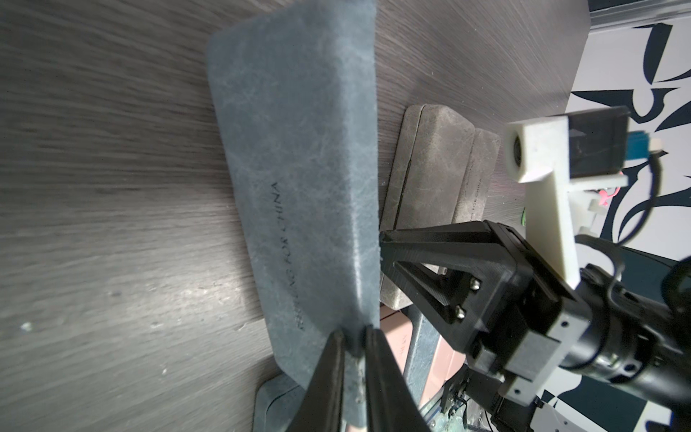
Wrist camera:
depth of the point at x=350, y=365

8.8 cm.

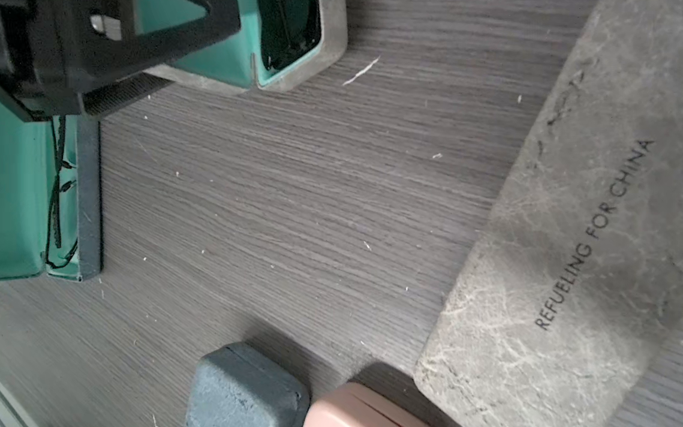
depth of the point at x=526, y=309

13.9 cm.

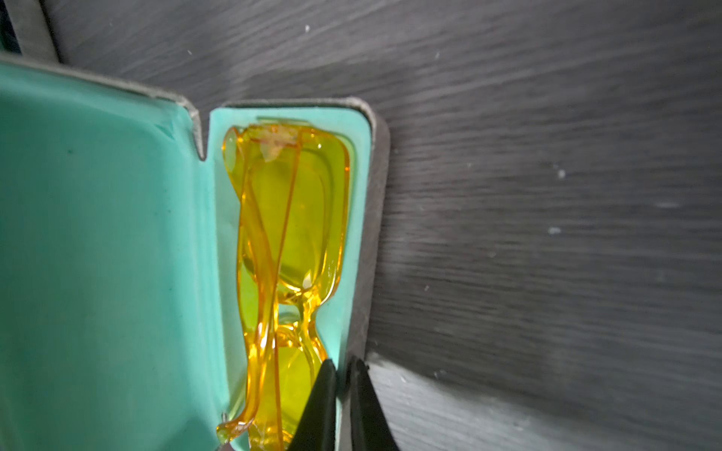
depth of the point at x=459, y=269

8.2 cm.

